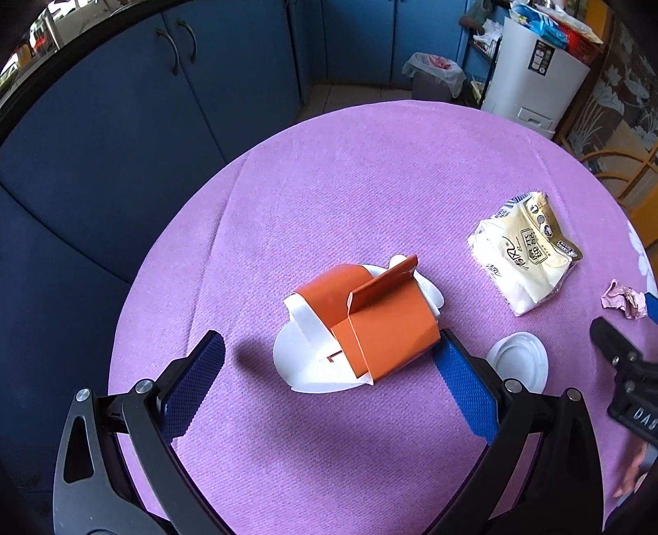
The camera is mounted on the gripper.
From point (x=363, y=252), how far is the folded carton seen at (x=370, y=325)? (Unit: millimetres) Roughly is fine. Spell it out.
Fifty-six millimetres.
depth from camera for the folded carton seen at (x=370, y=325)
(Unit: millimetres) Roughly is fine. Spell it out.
Ninety millimetres.
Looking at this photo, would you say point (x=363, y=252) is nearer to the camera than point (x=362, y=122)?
Yes.
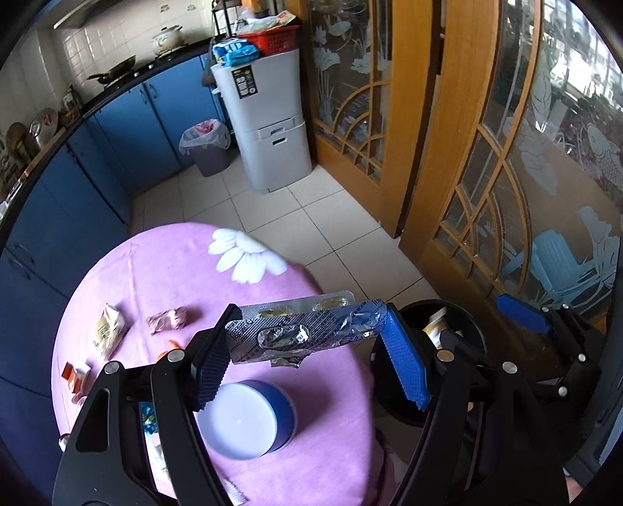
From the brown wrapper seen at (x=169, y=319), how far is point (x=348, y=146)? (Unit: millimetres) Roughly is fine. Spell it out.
Nine hundred fifty-four millimetres.
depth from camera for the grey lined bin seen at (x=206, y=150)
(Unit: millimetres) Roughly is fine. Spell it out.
One thousand two hundred thirty-nine millimetres.
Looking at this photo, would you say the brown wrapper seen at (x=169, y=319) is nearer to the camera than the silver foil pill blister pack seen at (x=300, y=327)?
No.
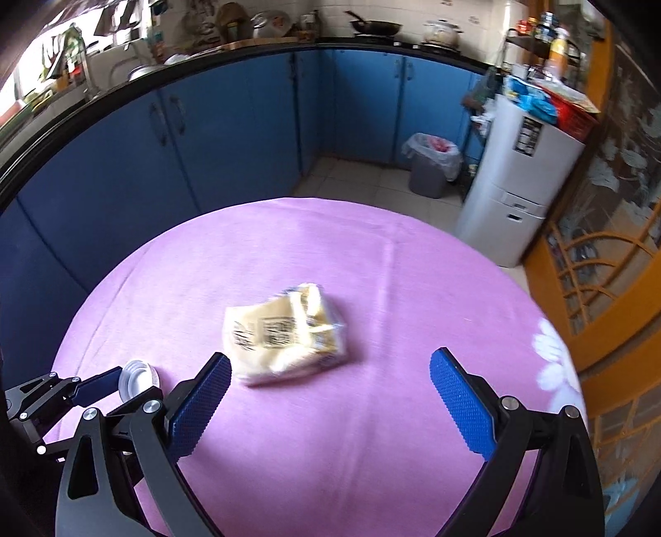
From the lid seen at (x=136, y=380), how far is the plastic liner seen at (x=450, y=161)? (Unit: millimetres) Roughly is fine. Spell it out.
One thousand three hundred seventy-three millimetres.
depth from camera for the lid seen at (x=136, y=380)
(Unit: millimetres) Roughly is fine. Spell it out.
One hundred forty-seven millimetres.
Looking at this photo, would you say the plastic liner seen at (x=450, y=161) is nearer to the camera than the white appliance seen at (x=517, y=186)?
No.
